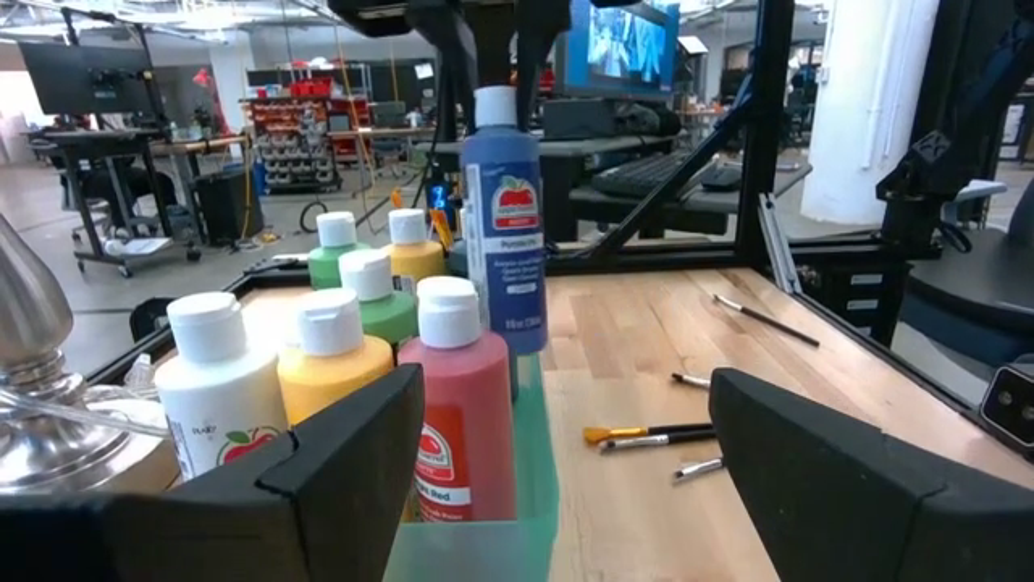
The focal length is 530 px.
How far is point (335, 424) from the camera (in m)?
0.08
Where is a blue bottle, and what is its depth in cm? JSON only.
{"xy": [501, 151], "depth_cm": 29.1}
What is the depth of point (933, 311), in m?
1.32
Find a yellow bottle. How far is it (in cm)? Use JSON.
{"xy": [343, 358], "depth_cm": 23.9}
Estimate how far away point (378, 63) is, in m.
4.73
